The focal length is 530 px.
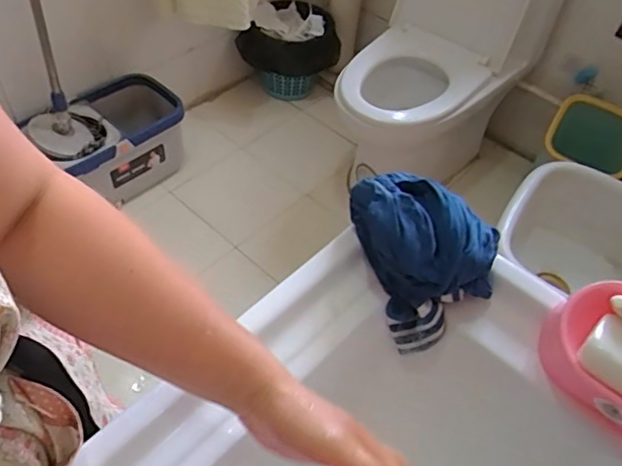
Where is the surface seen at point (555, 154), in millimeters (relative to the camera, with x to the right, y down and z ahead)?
(683, -219, 1492)

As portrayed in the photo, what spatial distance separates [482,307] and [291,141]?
1.511 meters

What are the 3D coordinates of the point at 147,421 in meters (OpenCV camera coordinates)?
(-0.134, 0.154, 0.437)

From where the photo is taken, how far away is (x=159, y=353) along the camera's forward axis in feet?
1.153

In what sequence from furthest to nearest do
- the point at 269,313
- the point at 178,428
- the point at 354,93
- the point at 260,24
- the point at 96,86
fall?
1. the point at 260,24
2. the point at 96,86
3. the point at 354,93
4. the point at 269,313
5. the point at 178,428

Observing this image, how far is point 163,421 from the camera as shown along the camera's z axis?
442 mm

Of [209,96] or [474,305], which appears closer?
[474,305]

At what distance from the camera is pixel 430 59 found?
155.9cm

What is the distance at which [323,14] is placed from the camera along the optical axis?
190.9cm

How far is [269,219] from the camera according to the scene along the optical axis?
1.670 metres

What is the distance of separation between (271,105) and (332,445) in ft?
6.043

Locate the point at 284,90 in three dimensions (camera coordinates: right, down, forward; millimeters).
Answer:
(-100, -537, 2012)

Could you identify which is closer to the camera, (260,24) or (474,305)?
(474,305)

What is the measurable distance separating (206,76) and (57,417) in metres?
1.765

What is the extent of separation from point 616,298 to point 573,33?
53.24 inches

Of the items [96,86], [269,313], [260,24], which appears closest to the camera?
[269,313]

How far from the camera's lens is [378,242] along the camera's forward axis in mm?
527

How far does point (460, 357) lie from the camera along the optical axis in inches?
21.37

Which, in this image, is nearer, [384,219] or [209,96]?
[384,219]

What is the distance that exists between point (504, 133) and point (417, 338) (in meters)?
1.548

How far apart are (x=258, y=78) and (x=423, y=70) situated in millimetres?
683

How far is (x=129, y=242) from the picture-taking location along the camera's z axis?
1.125ft

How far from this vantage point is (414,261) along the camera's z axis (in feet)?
1.637
